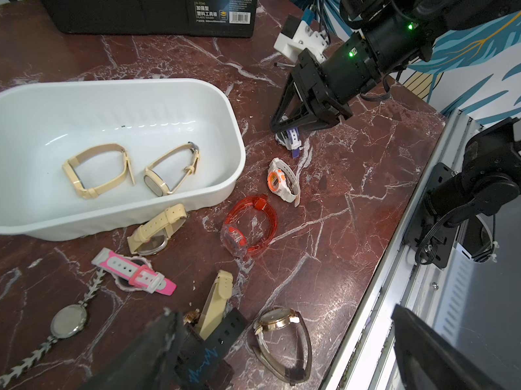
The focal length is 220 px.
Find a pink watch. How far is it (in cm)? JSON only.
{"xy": [133, 274], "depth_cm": 20.8}
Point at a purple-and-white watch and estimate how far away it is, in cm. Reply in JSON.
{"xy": [291, 140], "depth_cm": 35.0}
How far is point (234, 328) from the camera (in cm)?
19.4
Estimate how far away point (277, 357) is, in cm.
24.1
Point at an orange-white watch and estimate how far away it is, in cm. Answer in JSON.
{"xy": [281, 180], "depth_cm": 30.3}
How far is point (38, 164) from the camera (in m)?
0.261
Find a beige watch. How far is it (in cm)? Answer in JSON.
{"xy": [157, 232], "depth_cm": 23.3}
